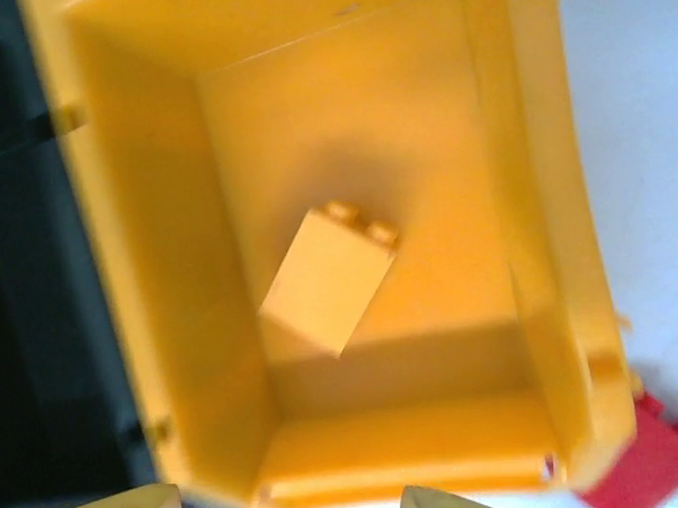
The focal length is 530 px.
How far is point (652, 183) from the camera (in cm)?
17.4
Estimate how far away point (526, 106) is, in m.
0.111
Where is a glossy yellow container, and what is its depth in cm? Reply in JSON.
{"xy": [221, 117], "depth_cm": 20.3}
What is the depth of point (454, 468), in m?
0.168
